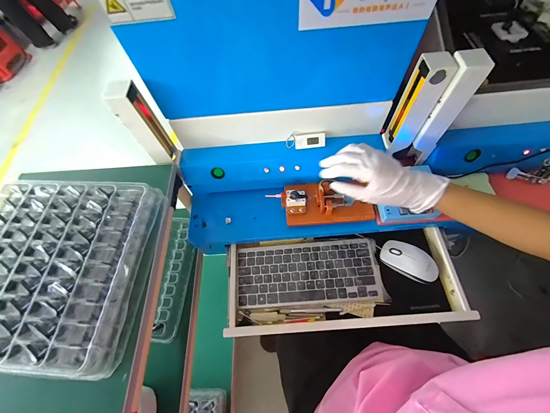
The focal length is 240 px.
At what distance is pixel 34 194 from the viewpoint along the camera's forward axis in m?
0.379

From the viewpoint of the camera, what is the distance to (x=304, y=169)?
466mm

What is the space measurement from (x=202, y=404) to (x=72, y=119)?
1.794 m

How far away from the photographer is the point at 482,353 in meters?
0.959

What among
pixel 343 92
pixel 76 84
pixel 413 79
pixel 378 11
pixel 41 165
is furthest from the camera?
pixel 76 84

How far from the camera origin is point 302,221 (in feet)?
1.511

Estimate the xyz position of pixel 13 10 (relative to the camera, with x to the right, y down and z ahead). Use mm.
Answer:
(-1840, -1382, 1715)

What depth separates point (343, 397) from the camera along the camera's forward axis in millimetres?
381

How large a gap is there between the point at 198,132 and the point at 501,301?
1274 millimetres

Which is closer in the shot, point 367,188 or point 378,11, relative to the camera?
point 378,11

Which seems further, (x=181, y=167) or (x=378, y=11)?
(x=181, y=167)

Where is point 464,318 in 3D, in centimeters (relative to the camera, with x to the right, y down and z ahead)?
(32.1, 19.0, 41.2)

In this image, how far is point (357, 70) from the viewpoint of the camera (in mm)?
376

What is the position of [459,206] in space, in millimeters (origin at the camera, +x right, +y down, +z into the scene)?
(266, 0, 351)

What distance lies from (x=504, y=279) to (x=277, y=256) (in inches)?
40.47

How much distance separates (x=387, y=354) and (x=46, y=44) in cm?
288.2

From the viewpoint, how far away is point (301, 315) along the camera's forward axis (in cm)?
46.0

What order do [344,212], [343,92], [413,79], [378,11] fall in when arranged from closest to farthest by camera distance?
1. [378,11]
2. [413,79]
3. [343,92]
4. [344,212]

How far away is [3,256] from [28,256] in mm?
37

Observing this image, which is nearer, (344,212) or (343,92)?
(343,92)

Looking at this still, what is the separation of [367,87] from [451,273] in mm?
372

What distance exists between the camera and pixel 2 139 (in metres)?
1.737

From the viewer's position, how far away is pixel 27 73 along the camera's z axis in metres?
1.812
